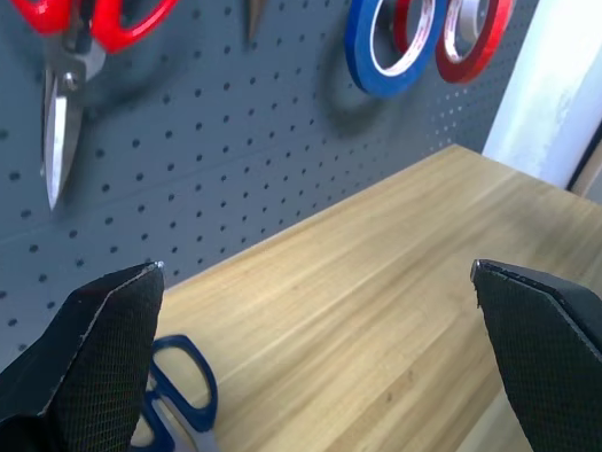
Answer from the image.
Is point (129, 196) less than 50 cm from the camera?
yes
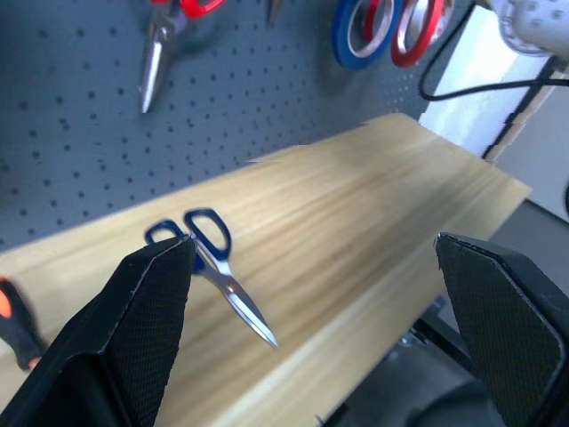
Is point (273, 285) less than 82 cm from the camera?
yes
